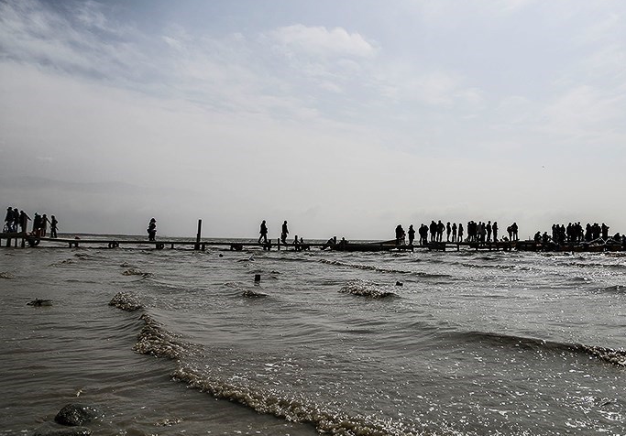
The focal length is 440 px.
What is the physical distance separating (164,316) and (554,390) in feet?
22.4

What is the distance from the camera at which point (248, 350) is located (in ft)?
20.9

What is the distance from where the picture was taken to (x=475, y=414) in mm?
4099

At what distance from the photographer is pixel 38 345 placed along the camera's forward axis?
610 cm

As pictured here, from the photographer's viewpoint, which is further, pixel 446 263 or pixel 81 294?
pixel 446 263

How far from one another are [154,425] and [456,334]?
528cm

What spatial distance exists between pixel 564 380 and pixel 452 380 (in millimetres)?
1291

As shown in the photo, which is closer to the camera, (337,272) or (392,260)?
(337,272)

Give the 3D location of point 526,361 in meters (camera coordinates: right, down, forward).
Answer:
(2.84, 1.91, 5.98)

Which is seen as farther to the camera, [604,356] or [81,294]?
[81,294]

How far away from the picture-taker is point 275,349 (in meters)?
6.47

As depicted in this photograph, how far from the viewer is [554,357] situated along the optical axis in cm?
614

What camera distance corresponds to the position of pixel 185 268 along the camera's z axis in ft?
71.3

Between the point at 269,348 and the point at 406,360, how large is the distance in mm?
1954

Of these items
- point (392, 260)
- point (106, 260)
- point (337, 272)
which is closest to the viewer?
point (337, 272)

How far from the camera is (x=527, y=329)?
7.87 meters

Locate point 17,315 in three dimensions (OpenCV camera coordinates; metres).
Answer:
(-5.41, 1.79, 8.09)

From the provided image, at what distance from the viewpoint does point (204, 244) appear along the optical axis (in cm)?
4464

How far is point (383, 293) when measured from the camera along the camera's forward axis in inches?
485

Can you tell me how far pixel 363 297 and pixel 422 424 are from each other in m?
8.33

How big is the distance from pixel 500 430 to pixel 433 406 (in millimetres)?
672

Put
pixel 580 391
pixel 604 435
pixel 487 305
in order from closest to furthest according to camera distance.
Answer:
pixel 604 435
pixel 580 391
pixel 487 305

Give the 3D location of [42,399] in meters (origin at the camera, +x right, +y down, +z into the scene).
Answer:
(-2.52, 1.70, 4.13)
